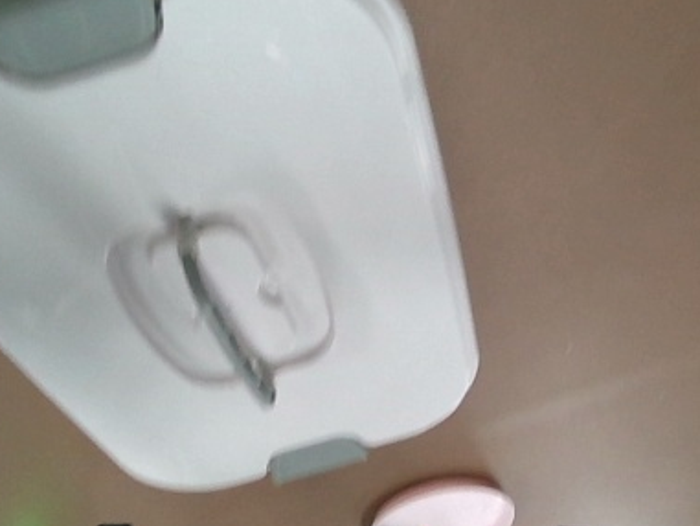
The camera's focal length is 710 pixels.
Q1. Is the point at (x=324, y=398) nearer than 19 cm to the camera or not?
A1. No

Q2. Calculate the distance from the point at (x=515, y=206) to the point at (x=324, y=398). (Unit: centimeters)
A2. 22.4

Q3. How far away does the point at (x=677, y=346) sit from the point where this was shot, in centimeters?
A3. 69.1

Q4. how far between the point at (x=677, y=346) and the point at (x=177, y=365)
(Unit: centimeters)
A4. 51.8

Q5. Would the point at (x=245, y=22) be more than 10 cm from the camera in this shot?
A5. Yes

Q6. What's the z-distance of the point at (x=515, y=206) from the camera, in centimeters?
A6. 54.4

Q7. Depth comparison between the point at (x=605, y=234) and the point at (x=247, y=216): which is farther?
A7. point at (x=605, y=234)

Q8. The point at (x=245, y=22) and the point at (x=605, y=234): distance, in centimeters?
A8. 39.9

